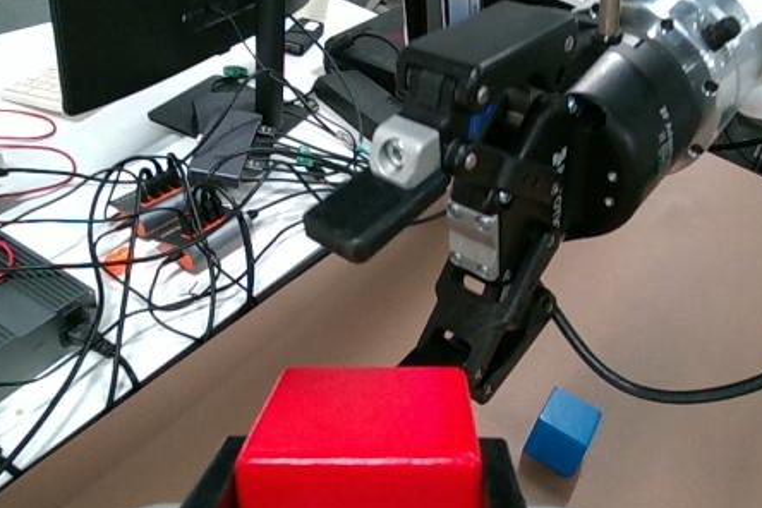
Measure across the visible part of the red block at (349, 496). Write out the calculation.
Real size ≈ 4.9 cm
Edges: (237, 496), (481, 496)
Size in the image = 481 − 237 = 244 px
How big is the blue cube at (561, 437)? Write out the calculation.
Real size ≈ 6.7 cm
Edges: (547, 464), (580, 401)
Size in the image = √((580 − 547)² + (464 − 401)²) = 71 px
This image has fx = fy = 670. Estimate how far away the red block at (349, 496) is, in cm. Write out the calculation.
Distance from the camera = focal length × real size ÷ size in the image = 670 × 4.9 ÷ 244 = 13.5 cm
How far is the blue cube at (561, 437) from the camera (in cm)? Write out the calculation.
Distance from the camera = focal length × real size ÷ size in the image = 670 × 6.7 ÷ 71 = 63.2 cm
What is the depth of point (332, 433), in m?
0.142
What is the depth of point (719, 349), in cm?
79.3
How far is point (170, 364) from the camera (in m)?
0.636
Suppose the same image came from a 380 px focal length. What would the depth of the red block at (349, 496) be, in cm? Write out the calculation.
Distance from the camera = focal length × real size ÷ size in the image = 380 × 4.9 ÷ 244 = 7.6 cm
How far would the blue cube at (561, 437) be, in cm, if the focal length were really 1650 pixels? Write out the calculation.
Distance from the camera = focal length × real size ÷ size in the image = 1650 × 6.7 ÷ 71 = 155.7 cm
